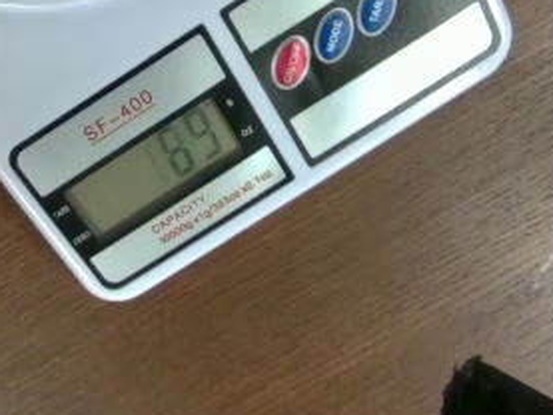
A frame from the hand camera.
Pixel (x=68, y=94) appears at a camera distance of 6.9 in.
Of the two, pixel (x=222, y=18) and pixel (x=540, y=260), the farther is pixel (x=540, y=260).
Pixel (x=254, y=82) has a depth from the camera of 7.5 in.
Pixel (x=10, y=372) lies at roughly 8.6 in from the camera.
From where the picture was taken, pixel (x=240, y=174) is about 7.9 in away.
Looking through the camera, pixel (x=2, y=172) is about 7.0 in away.
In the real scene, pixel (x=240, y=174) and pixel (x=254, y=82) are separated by 1.1 in, point to point.
